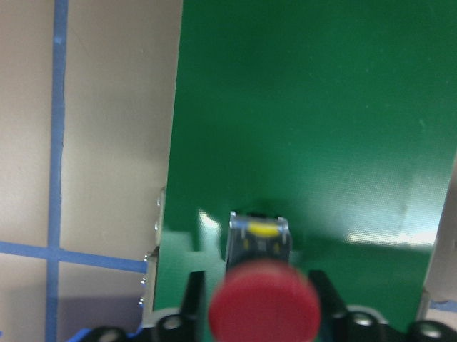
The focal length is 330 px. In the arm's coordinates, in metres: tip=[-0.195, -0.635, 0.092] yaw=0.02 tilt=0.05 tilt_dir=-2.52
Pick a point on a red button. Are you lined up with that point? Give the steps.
Red button: pixel (264, 302)
Spot straight below the gripper: (256, 290)
Offset right in the image ≈ 0.002 m
Offset up in the image ≈ 0.010 m (measured in the arm's xy plane; from this camera angle, the point appears below the landing spot)
Image right, in the arm's axes = (cos(yaw), sin(yaw)) = (cos(0.02), sin(0.02)) = (1.000, 0.020)
Image up, in the arm's axes = (-sin(yaw), cos(yaw)) = (-0.020, 1.000)
Move = offset right * image right + offset up * image up = 0.002 * (1.000, 0.020) + 0.010 * (-0.020, 1.000) = (0.002, 0.010) m
Goal = tip + move = (-0.195, -0.635) + (0.002, 0.010) = (-0.193, -0.625) m
Length of the move = sqrt(0.002^2 + 0.010^2) = 0.010 m
Lined up (within 0.02 m)? 0.010 < 0.02, so yes
